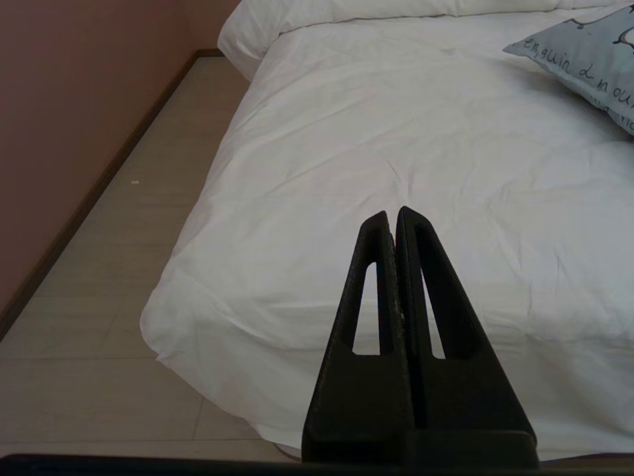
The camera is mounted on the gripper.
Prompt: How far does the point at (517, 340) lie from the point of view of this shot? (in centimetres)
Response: Roughly 42.7 cm.

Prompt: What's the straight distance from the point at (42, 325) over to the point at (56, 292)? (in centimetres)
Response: Roughly 11.0 cm.

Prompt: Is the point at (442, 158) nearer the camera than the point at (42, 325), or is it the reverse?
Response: The point at (442, 158).

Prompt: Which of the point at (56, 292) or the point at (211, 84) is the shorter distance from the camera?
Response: The point at (56, 292).

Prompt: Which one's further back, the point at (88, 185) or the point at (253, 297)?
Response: The point at (88, 185).

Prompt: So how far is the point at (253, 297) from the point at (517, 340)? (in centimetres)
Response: Roughly 28.0 cm.

